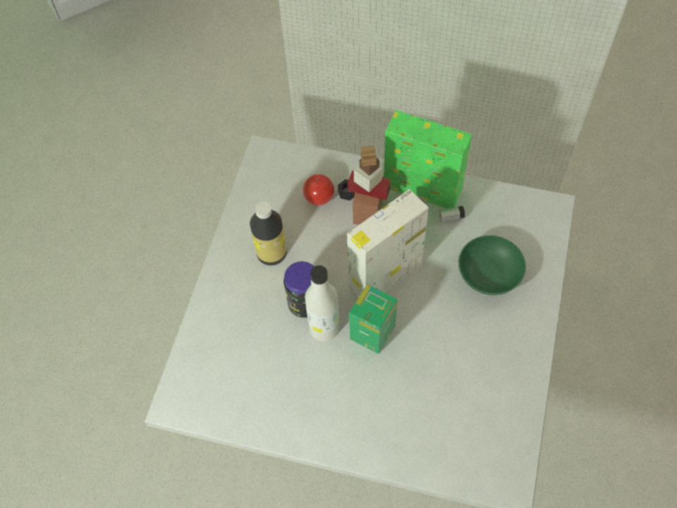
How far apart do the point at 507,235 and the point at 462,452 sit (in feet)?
1.562

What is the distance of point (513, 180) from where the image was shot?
2.304 metres

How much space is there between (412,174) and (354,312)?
357mm

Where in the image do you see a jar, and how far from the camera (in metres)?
[297, 286], 1.575 metres

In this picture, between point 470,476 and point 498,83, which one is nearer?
point 470,476

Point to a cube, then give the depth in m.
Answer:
(367, 179), 1.646 m

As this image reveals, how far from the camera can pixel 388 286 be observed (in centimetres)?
169.1

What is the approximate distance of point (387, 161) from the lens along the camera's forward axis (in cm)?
173.6

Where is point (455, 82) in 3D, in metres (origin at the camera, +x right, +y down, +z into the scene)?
(0.283, -0.414, 2.021)

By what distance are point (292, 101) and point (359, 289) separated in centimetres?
78.0

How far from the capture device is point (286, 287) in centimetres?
159.4

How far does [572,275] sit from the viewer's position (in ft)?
8.444

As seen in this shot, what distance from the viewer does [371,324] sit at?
1.533 metres

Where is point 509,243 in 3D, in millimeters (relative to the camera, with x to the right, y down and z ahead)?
(347, -21, 1703)

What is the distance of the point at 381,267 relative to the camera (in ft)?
5.208

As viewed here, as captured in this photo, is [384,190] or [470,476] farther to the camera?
[384,190]

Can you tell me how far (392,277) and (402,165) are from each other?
23.7 cm

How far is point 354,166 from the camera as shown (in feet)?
6.074

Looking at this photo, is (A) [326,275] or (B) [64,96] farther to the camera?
(B) [64,96]
